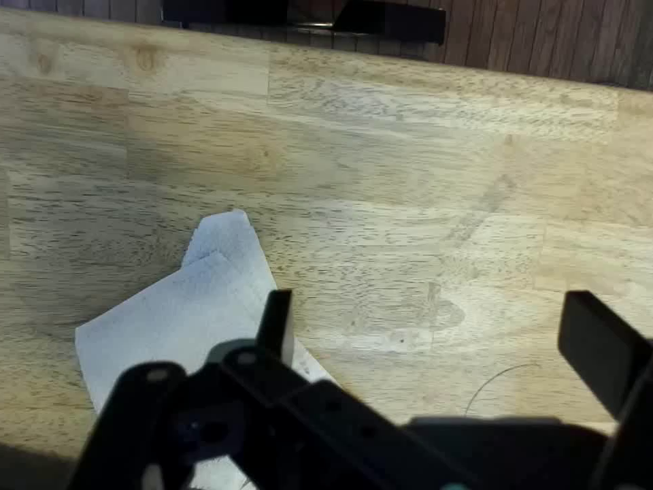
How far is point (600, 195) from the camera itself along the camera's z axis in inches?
16.62

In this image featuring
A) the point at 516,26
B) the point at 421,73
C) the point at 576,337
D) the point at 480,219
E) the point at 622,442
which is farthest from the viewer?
the point at 516,26

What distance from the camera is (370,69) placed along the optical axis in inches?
14.84

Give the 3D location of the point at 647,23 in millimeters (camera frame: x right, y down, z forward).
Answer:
(856, -592, 1325)

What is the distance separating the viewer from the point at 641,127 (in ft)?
1.35

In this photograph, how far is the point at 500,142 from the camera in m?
0.40

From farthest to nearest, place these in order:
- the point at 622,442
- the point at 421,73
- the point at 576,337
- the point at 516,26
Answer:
1. the point at 516,26
2. the point at 421,73
3. the point at 576,337
4. the point at 622,442

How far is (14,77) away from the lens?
0.35m

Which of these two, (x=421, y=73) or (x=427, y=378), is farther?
(x=427, y=378)

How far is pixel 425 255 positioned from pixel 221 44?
22.7cm

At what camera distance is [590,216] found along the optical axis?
1.396 feet

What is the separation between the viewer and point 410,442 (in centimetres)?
7.9

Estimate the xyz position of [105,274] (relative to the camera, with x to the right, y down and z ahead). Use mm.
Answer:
(-171, 23, 388)

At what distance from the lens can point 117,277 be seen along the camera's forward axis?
0.39m

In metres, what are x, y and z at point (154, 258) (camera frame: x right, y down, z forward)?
(-0.134, 0.011, 0.390)

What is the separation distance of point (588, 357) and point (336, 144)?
0.28m

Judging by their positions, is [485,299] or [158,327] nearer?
[158,327]

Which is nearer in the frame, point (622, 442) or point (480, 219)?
point (622, 442)

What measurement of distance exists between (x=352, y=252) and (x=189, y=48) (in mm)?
195

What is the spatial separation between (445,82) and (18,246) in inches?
13.63

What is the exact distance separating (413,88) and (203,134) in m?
0.16

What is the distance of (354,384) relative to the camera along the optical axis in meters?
0.44

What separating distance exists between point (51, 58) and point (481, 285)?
1.218 ft
